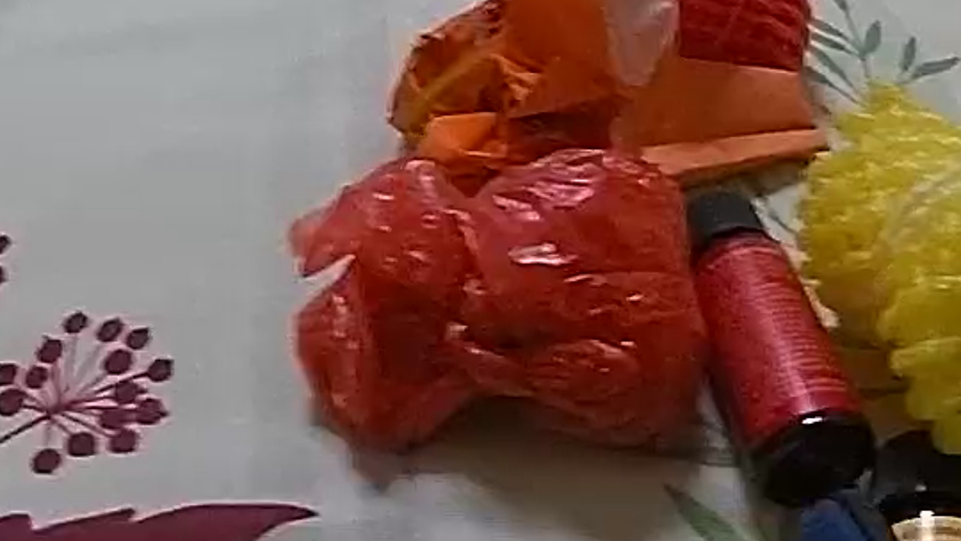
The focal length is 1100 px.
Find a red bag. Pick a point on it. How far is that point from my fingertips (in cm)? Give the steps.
Where the fingertips would meet: pixel (388, 512), depth ≈ 13.1 cm
Red bag: pixel (547, 287), depth ≈ 18.4 cm
Ahead = object depth - fingertip depth = 18.4 - 13.1 = 5.3 cm
Right of the fingertips ≈ 2.7 cm
Down from the fingertips ≈ -2.5 cm
Total distance = sqrt(ahead^2 + right^2 + down^2) = sqrt(5.3^2 + 2.7^2 + (-2.5)^2) = 6.5 cm
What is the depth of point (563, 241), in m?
0.186
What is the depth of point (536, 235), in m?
0.188
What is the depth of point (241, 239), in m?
0.258
